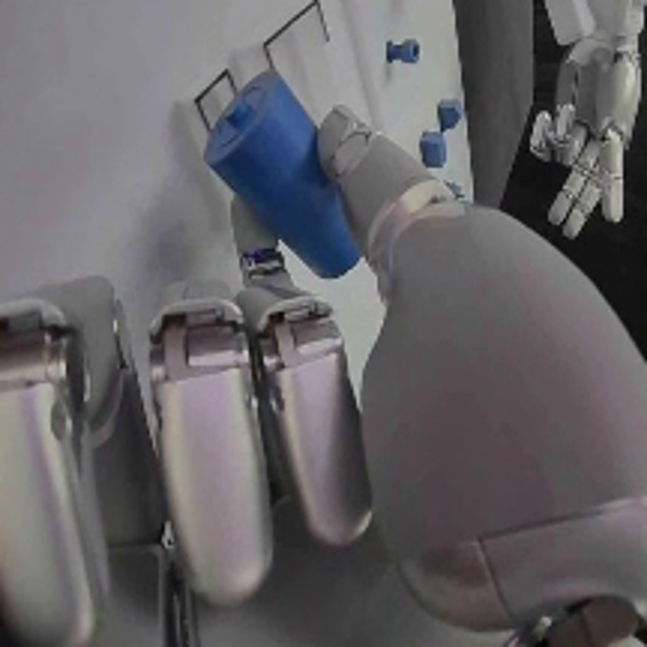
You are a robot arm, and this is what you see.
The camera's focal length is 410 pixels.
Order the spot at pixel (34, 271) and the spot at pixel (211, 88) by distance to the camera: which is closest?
the spot at pixel (34, 271)
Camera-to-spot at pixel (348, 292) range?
about 27.1 centimeters
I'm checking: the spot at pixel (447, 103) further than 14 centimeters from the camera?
yes
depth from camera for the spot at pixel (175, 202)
about 15.8 centimeters
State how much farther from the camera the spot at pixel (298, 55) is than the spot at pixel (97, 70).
about 6.7 centimeters
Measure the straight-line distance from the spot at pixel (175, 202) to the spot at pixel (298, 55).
about 8.9 centimeters
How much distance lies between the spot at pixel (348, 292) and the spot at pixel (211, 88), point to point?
about 15.1 centimeters
